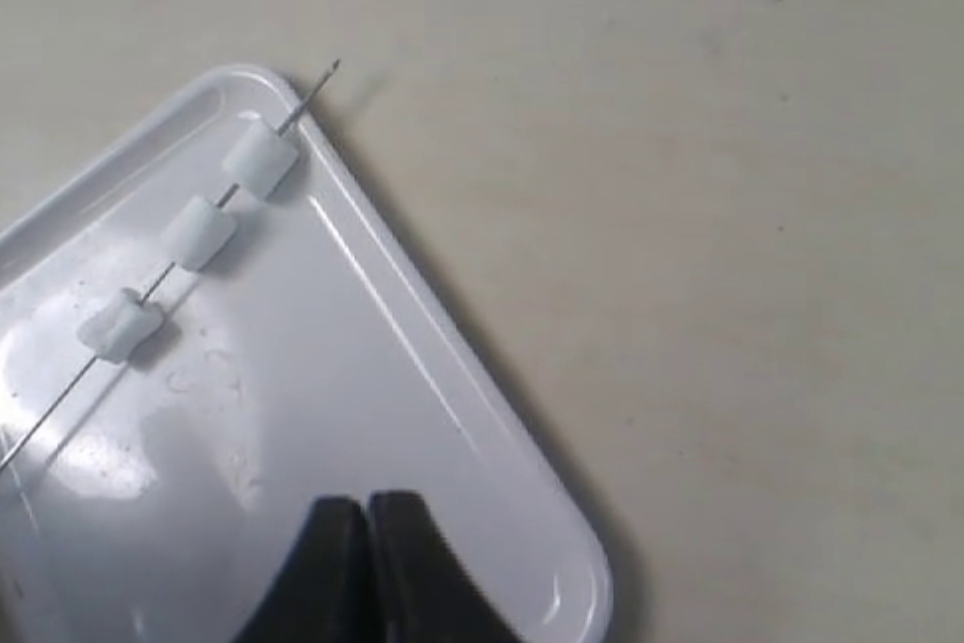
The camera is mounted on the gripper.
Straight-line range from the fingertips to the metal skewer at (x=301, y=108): 276 mm.
